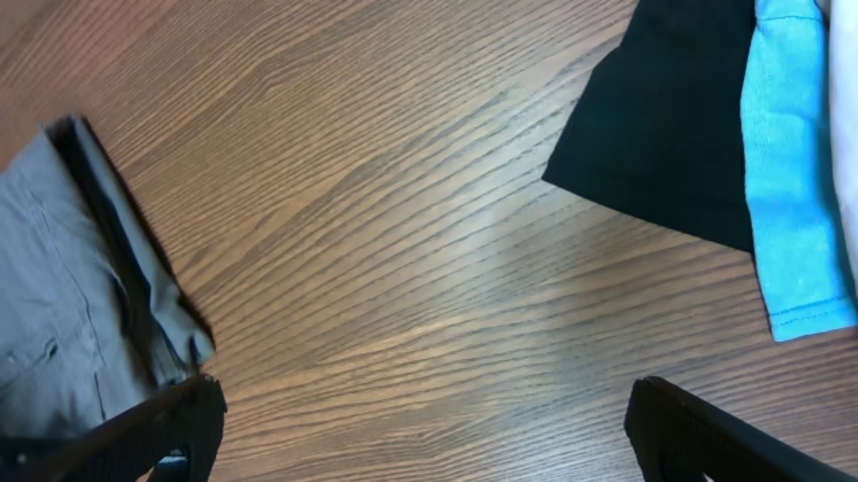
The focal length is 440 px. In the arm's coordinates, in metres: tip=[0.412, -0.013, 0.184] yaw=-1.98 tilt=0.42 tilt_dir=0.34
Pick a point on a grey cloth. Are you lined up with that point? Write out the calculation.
Grey cloth: at (105, 340)
Where the gripper would land: (514, 257)
Error right in the picture ≈ -0.376 m
Error up in the picture ≈ -0.100 m
Picture right, in the arm's axes = (cos(yaw), sin(yaw)) = (cos(-1.98), sin(-1.98)) = (-0.398, -0.917)
Picture up, in the arm's axes = (-sin(yaw), cos(yaw)) = (0.917, -0.398)
Move = error right × picture right + error up × picture up = -0.376 × (-0.398, -0.917) + (-0.100) × (0.917, -0.398) = (0.058, 0.385) m
Target = tip + move = (0.412, -0.013) + (0.058, 0.385) = (0.470, 0.372) m
Length of the move = √(0.058² + 0.385²) = 0.389 m
Lined up (within 0.02 m)? 0.389 ≥ 0.02, so no
